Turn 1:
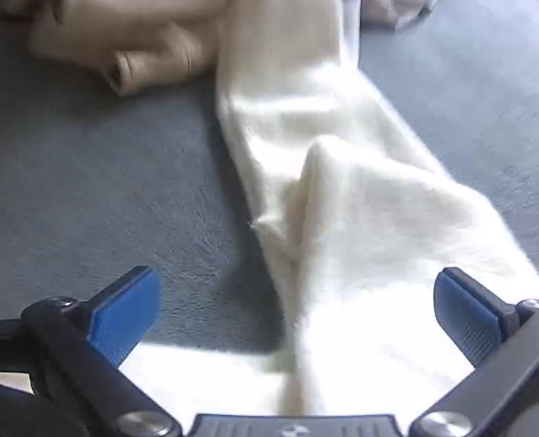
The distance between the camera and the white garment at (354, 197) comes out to 12.7 in.
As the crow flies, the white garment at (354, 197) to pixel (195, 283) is 4.5 in.
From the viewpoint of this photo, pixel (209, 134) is 15.1 in away.
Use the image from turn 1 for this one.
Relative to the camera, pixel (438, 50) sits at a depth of 19.7 in.
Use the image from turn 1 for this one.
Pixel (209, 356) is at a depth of 10.8 in.
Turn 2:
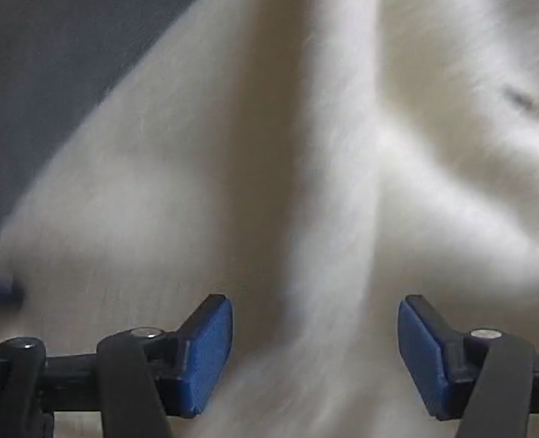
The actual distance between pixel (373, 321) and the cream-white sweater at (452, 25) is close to 5.1 in.
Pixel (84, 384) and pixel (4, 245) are 7.0 in apart.
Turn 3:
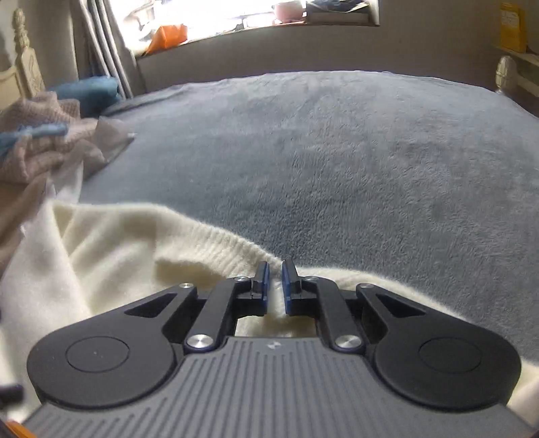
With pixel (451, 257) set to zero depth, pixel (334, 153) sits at 4.9 in.
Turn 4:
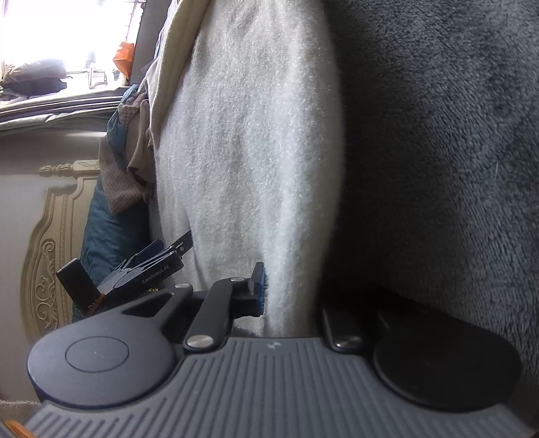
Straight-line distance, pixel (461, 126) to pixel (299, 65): 2.8 in.
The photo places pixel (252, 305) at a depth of 3.6 in.
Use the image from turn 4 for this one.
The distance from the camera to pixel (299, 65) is 3.8 in.
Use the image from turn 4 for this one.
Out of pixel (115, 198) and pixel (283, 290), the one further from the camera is pixel (115, 198).
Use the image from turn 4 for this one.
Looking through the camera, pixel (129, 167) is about 21.3 in away.
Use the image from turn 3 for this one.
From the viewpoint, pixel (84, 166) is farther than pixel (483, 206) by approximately 6.2 in.
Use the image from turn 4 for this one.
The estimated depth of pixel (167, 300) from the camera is 3.1 in.
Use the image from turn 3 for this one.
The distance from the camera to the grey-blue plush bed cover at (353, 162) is 10.4 in.
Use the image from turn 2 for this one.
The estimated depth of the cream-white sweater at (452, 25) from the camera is 8.6 in.
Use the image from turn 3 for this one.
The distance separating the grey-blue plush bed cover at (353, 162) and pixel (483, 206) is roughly 6.0 in.
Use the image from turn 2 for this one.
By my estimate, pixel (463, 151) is 7.8 in from the camera.
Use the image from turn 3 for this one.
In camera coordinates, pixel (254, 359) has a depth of 2.0 in.
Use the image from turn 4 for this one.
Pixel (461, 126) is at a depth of 2.7 in.
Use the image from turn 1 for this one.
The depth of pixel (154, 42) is 15.6 in.
